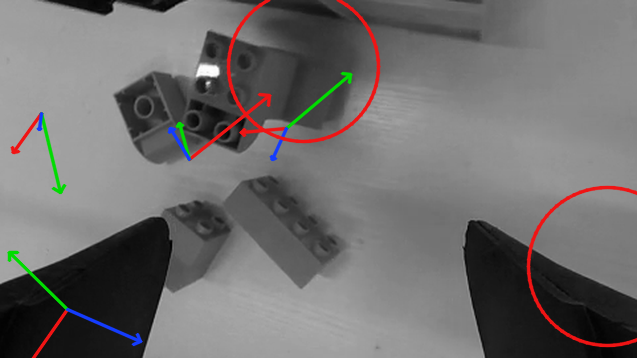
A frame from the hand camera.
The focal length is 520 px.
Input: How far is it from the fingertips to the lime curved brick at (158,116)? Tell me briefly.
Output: It's 7.5 in.
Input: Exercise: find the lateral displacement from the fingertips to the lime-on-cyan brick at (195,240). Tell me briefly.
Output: Maybe 2.9 in to the left.
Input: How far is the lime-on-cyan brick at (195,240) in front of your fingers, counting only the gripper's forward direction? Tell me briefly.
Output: Roughly 2.9 in ahead of the tips.
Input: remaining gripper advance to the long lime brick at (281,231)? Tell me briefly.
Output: Looks like 2.7 in.
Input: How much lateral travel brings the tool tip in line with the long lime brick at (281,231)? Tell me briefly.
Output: That's 0.9 in to the left.
